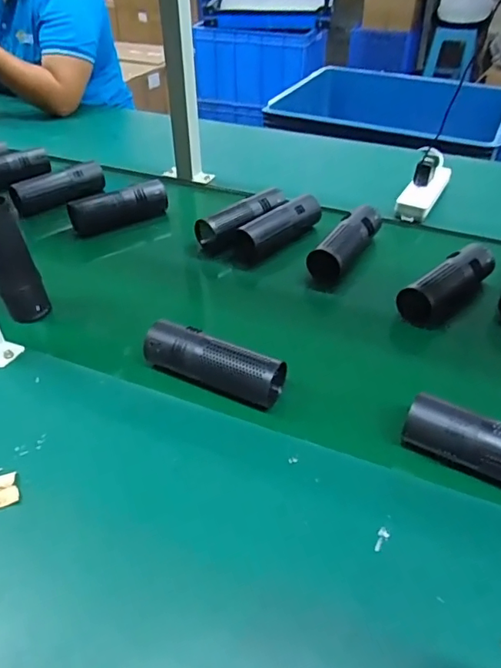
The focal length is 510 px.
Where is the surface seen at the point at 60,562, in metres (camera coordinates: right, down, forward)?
(-0.162, 0.195, 0.437)

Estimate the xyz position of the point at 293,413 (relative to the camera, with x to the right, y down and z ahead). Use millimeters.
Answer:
(69, 128, 828)

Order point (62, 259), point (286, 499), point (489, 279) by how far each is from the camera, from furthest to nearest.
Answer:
point (62, 259) > point (489, 279) > point (286, 499)

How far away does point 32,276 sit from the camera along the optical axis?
0.678 m

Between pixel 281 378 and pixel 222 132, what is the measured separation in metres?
1.091

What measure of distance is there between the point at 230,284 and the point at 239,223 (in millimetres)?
101

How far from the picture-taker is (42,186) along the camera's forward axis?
3.049ft

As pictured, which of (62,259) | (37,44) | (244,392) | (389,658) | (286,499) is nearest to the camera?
(389,658)

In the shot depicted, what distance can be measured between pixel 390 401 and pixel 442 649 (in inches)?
16.05

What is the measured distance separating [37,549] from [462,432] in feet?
1.329

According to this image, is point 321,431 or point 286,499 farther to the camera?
point 321,431

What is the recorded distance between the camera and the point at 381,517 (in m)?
0.468

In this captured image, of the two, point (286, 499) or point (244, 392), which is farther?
point (244, 392)

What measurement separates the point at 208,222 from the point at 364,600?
58.1 centimetres

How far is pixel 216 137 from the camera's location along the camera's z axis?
1466mm

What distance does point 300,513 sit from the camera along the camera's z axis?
0.473 m

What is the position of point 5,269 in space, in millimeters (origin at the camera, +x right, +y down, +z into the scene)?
(-309, -81, 647)

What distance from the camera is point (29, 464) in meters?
0.514

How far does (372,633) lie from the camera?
408mm

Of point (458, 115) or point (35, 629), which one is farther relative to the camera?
point (458, 115)

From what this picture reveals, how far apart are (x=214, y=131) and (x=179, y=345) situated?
105.5 centimetres

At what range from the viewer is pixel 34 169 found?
103.9 centimetres

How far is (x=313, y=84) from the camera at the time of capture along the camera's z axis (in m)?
1.832
